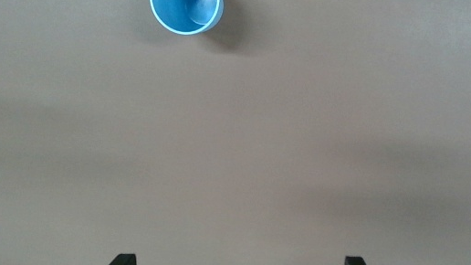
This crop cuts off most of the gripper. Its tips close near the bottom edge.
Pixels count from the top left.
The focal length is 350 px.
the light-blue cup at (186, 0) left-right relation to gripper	left
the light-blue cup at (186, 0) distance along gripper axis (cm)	34.7
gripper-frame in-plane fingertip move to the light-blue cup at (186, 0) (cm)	left 9.6, up 20.6
